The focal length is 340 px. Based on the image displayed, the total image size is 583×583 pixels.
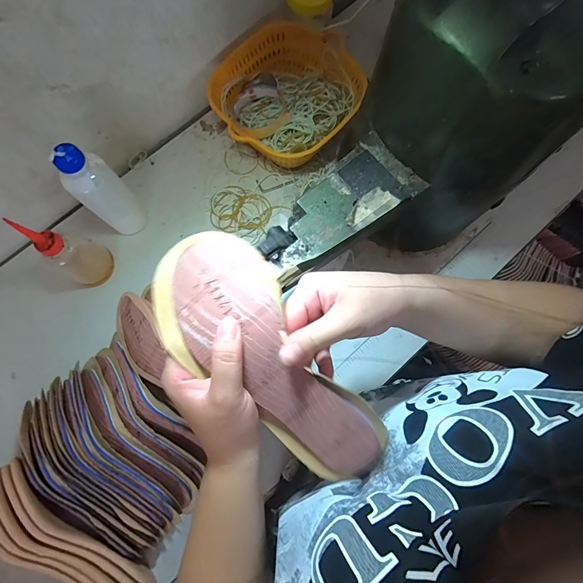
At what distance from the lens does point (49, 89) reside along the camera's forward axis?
1.291 ft

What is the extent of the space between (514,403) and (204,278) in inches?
9.66

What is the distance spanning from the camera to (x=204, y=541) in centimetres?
28.2

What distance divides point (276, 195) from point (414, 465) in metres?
0.429

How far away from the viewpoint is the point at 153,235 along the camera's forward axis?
541 millimetres

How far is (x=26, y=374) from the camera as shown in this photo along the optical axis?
502 millimetres

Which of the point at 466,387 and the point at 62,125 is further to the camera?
the point at 62,125

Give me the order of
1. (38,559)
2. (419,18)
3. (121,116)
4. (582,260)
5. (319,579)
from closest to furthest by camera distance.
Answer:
(319,579), (419,18), (38,559), (121,116), (582,260)

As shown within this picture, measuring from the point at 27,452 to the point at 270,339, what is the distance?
0.375 metres

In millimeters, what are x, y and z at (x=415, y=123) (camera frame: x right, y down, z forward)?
(117, -159, 323)

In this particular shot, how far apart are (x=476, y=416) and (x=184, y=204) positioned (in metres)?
0.489

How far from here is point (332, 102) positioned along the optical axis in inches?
20.67

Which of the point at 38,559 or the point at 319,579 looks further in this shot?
the point at 38,559

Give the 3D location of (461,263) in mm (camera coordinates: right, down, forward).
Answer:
(265, -43, 535)

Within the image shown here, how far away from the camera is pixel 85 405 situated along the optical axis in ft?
1.444

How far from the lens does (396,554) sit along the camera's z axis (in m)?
0.201

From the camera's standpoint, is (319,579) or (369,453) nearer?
(319,579)

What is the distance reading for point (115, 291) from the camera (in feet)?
1.716

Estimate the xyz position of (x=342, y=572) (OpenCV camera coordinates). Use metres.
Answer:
(0.031, 0.172, 0.209)

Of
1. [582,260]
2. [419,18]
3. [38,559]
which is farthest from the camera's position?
[582,260]

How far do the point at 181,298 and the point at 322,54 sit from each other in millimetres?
474

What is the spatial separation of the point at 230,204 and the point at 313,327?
34.4cm

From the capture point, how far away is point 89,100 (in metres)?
0.437
